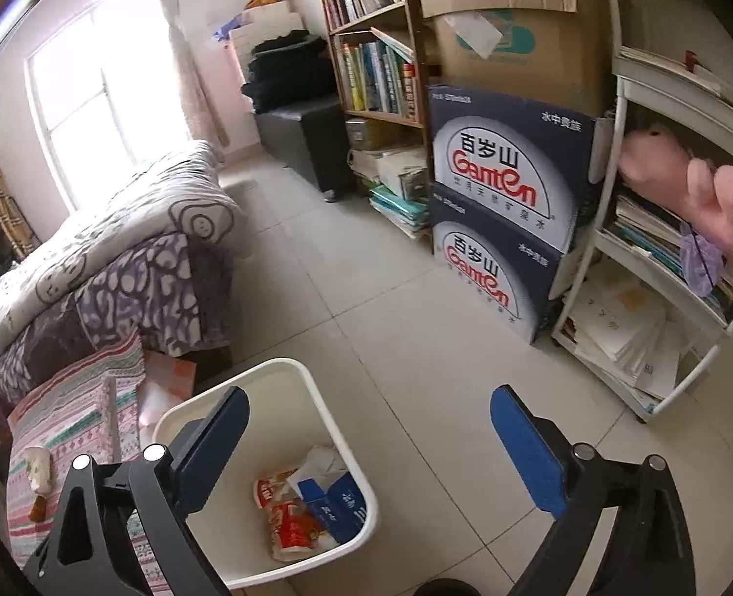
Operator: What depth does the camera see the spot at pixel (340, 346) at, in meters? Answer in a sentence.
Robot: From where the picture was taken, the spot at pixel (340, 346) is about 0.665 meters away.
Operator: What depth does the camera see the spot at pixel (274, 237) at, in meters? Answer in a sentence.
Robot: From where the picture was taken, the spot at pixel (274, 237) is about 1.062 meters away.
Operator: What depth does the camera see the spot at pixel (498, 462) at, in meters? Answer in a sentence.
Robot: From where the picture was taken, the spot at pixel (498, 462) is about 0.428 meters away.
